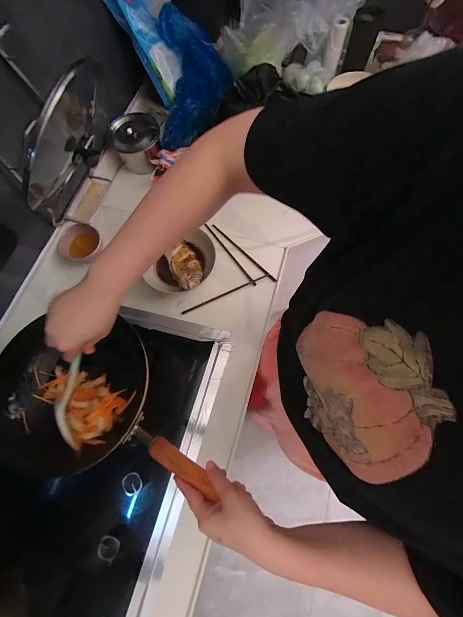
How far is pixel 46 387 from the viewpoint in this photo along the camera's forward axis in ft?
1.805

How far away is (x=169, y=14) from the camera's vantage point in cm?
72.5

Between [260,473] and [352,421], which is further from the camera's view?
[260,473]

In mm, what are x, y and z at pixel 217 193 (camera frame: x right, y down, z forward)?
(-16, -134, 310)

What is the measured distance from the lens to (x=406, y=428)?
224 mm

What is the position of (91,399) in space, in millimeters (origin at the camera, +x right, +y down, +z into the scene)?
(-281, 182, 532)

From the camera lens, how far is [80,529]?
523mm

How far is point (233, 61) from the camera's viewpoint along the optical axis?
31.75 inches

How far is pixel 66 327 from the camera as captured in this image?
12.90 inches

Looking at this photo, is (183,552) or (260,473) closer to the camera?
(183,552)

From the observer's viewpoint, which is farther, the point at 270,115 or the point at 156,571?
the point at 156,571

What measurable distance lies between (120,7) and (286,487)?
1747 mm

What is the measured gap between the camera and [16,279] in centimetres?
75.9

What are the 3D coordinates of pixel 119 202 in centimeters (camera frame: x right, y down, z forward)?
(-33.8, -32.0, 79.9)

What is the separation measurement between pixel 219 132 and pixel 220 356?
465mm

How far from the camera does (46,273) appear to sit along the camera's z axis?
73.9 cm

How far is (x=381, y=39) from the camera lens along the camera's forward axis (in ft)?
2.784

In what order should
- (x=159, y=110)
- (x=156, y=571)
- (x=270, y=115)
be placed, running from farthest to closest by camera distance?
(x=159, y=110), (x=156, y=571), (x=270, y=115)

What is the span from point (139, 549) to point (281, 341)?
533mm

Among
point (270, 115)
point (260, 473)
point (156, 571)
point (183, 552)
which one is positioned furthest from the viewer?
point (260, 473)

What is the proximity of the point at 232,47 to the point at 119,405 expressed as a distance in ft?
3.247

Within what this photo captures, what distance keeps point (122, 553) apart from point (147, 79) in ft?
4.029

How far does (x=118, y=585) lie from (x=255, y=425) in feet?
2.726
